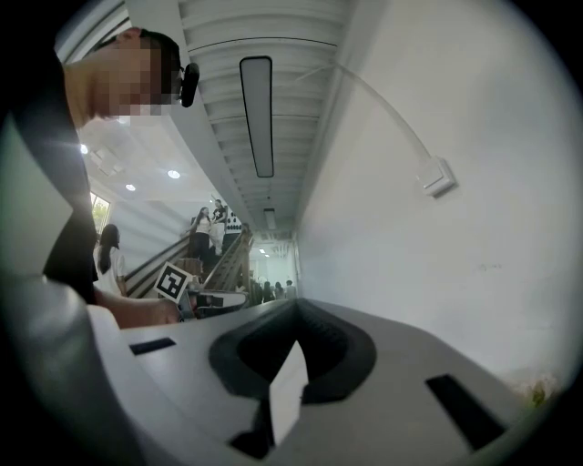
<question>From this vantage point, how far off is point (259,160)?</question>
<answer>~131 centimetres.</answer>
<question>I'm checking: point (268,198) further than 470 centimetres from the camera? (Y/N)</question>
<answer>N.</answer>
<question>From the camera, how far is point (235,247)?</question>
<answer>~251 centimetres.</answer>
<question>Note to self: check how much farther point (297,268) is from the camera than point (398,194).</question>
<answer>~332 centimetres.</answer>
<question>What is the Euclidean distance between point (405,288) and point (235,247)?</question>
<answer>~262 centimetres.</answer>
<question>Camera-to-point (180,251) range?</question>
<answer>~260 centimetres.</answer>
